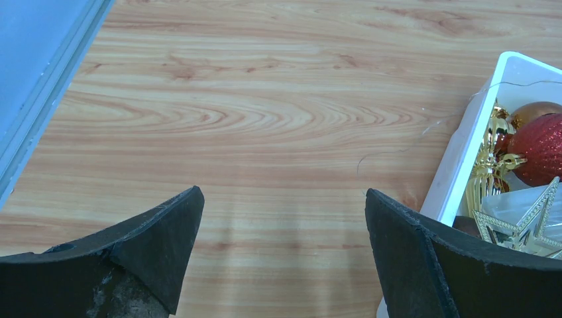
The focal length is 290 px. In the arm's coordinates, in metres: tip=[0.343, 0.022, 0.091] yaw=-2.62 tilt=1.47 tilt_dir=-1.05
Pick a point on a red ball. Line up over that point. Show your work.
Red ball: pixel (535, 142)
Spot straight below the gripper: (279, 242)
Gap right in the image ≈ 0.176 m
Gap up in the image ≈ 0.053 m
Image right, in the arm's axes = (cos(yaw), sin(yaw)) = (cos(-2.62), sin(-2.62)) = (-0.867, -0.498)
Image up, in the arm's axes = (-sin(yaw), cos(yaw)) = (0.498, -0.867)
Move = gap right * image right + gap up * image up = 0.176 * (-0.867, -0.498) + 0.053 * (0.498, -0.867) = (-0.126, -0.134) m
Goal = tip + move = (0.343, 0.022) + (-0.126, -0.134) = (0.217, -0.112) m
Distance to move = sqrt((-0.126)^2 + (-0.134)^2) = 0.184 m
Lined up before the move (within 0.02 m)? 0.184 >= 0.02, so no
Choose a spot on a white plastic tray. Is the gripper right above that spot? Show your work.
White plastic tray: pixel (519, 69)
Spot straight below the gripper: (279, 242)
Gap right in the image ≈ 0.214 m
Gap up in the image ≈ 0.144 m
Image right, in the arm's axes = (cos(yaw), sin(yaw)) = (cos(-2.62), sin(-2.62)) = (-0.867, -0.498)
Image up, in the arm's axes = (-sin(yaw), cos(yaw)) = (0.498, -0.867)
Move = gap right * image right + gap up * image up = 0.214 * (-0.867, -0.498) + 0.144 * (0.498, -0.867) = (-0.114, -0.231) m
Goal = tip + move = (0.343, 0.022) + (-0.114, -0.231) = (0.229, -0.209) m
Distance to move = sqrt((-0.114)^2 + (-0.231)^2) = 0.258 m
Lined up (within 0.02 m)? 0.258 >= 0.02, so no
